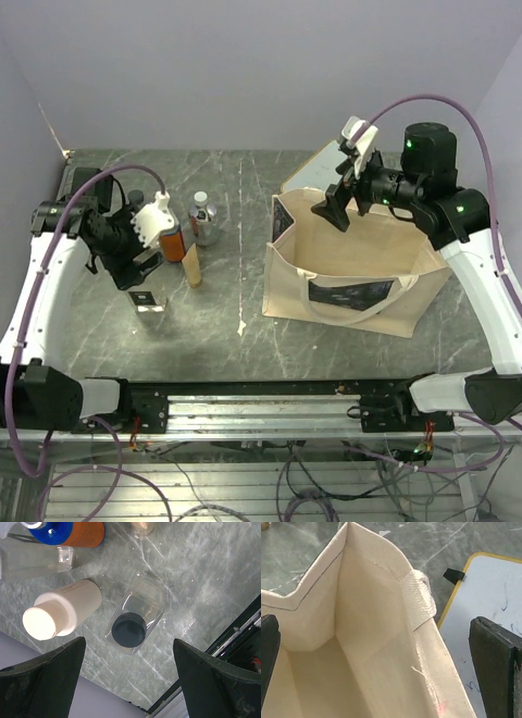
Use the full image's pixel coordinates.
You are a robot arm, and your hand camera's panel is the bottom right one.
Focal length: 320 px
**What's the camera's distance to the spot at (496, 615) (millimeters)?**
About 481 mm.

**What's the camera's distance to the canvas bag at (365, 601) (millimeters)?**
About 321 mm.

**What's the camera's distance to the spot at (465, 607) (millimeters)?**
About 503 mm.

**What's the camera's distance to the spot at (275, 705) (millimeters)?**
About 456 mm.

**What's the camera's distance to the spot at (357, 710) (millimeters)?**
About 471 mm.

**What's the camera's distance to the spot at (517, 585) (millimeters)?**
About 490 mm.

